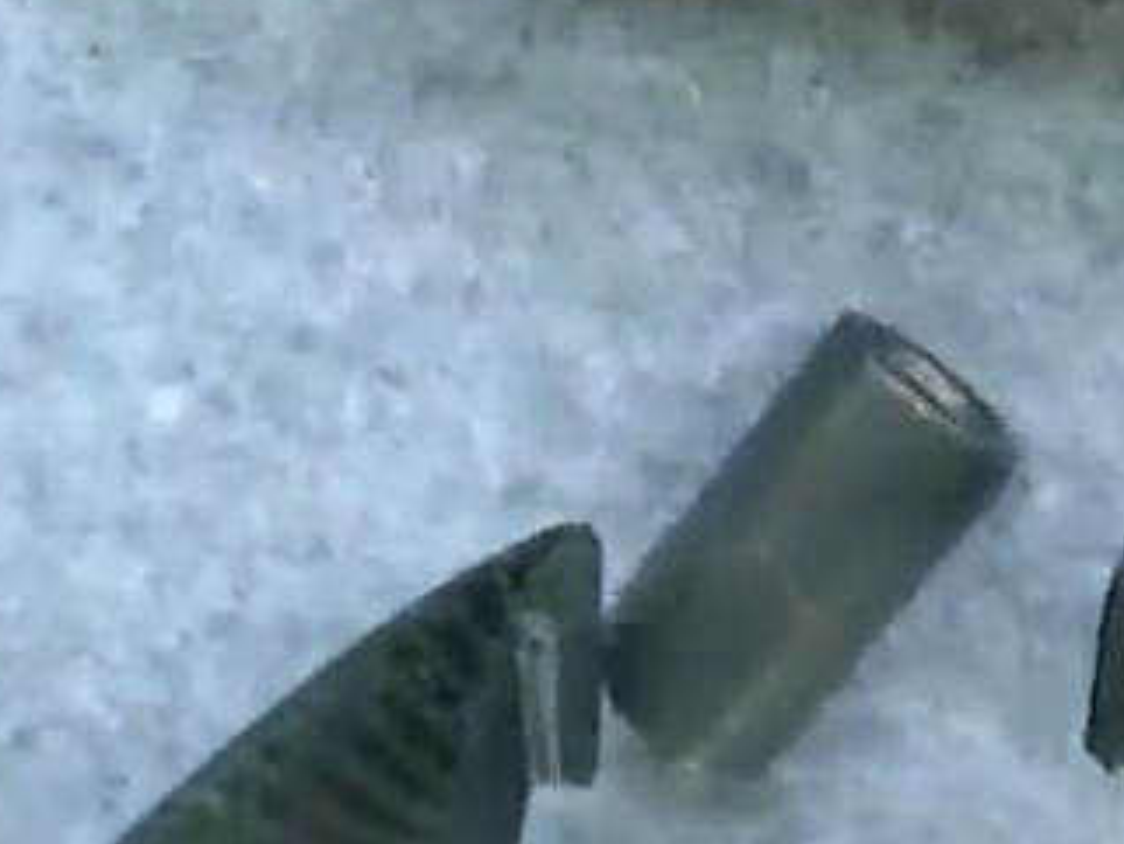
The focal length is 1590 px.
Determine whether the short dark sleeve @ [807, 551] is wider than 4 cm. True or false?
false
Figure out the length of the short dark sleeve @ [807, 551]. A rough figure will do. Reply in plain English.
About 4 cm, I think.
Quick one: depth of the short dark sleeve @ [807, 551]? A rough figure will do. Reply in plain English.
About 13 cm from the camera.
